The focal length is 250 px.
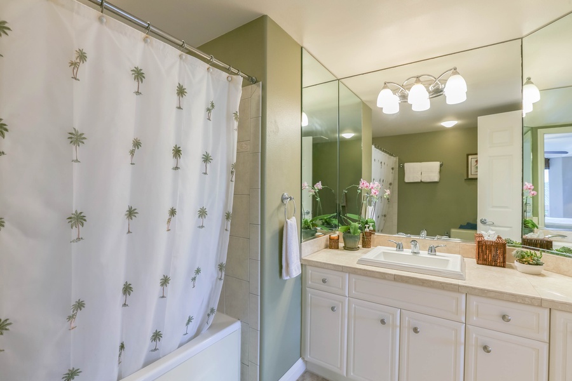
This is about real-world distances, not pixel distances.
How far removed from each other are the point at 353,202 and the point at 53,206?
2.06 meters

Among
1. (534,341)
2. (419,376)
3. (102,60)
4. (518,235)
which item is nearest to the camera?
(102,60)

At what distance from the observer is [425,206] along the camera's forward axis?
2.01m

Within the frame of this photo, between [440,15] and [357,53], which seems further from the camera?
[357,53]

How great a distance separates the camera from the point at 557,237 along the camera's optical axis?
154 cm

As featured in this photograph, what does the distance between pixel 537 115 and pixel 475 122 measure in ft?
1.07

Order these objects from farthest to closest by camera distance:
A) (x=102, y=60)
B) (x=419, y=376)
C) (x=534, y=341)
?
(x=419, y=376) > (x=534, y=341) > (x=102, y=60)

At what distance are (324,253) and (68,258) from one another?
154 centimetres

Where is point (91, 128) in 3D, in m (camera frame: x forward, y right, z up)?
(0.91, -0.71, 0.23)

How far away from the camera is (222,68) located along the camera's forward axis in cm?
172

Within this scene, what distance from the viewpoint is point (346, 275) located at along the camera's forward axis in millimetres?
1642

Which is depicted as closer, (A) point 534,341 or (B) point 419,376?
(A) point 534,341

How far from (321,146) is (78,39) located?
1.70 metres

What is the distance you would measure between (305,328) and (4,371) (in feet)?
4.97

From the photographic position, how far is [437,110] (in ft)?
6.51

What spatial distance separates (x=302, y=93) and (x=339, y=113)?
0.65m

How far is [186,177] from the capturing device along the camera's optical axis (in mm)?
1231

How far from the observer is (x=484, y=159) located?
183cm

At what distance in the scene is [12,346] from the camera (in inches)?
30.9

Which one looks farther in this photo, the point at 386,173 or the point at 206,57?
the point at 386,173

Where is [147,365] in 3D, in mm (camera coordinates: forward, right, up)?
(1143, -637, -804)

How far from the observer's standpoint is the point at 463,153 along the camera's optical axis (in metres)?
1.89

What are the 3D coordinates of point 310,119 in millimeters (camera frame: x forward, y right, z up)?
(2045, 201, 582)
